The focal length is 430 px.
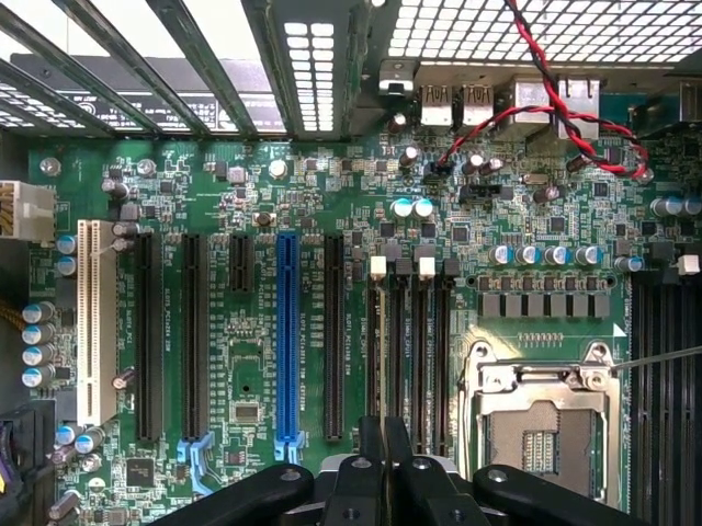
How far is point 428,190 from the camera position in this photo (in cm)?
19.9

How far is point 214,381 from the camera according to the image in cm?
19.5

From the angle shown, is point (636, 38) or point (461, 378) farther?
point (461, 378)

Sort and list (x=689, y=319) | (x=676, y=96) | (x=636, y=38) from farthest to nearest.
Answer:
(x=689, y=319), (x=676, y=96), (x=636, y=38)

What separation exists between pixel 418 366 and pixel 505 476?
0.332 ft

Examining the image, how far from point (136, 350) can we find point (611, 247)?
0.222m

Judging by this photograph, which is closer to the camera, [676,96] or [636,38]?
[636,38]

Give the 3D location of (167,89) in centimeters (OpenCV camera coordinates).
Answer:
(-6.0, -5.9, 14.1)

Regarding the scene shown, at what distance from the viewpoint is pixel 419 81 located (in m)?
0.175

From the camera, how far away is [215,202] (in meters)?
0.194

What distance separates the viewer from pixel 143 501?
19.3cm

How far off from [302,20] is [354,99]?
0.053 m

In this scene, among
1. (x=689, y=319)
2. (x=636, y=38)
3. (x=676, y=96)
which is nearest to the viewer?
(x=636, y=38)

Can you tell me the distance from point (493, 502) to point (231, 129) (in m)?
0.167

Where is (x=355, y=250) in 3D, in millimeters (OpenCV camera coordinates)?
(3, -8, 197)

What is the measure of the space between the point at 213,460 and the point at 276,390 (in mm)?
45

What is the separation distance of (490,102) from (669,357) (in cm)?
14.0

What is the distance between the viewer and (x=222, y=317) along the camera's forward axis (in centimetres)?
19.5

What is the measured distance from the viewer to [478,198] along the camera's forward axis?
0.653 feet

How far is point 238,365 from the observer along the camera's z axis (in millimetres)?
195

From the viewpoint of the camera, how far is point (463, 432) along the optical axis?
0.648ft

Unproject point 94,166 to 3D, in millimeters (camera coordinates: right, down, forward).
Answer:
(-114, -46, 191)
